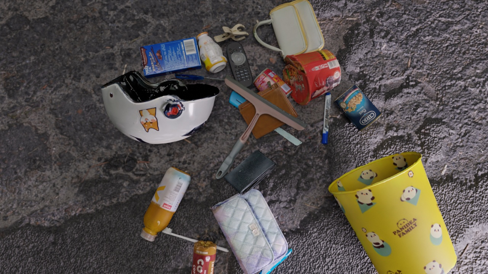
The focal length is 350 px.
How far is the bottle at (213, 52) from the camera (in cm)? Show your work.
Endpoints: (200, 33), (220, 71)
True size ~ 11.8 cm
Apparent size = sqrt((220 - 200)**2 + (71 - 33)**2) = 43 px
Depth = focal length * true size / apparent size = 350 * 11.8 / 43 = 96.0 cm
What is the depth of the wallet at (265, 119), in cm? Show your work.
Endpoints: (246, 123), (288, 99)
True size ~ 12.7 cm
Apparent size = sqrt((288 - 246)**2 + (123 - 99)**2) = 48 px
Depth = focal length * true size / apparent size = 350 * 12.7 / 48 = 92.6 cm
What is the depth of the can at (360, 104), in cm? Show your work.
Endpoints: (344, 92), (371, 123)
True size ~ 11.3 cm
Apparent size = sqrt((371 - 344)**2 + (123 - 92)**2) = 41 px
Depth = focal length * true size / apparent size = 350 * 11.3 / 41 = 96.5 cm
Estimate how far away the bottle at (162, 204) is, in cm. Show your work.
Endpoints: (180, 170), (146, 240)
True size ~ 19.7 cm
Apparent size = sqrt((180 - 146)**2 + (240 - 170)**2) = 78 px
Depth = focal length * true size / apparent size = 350 * 19.7 / 78 = 88.4 cm
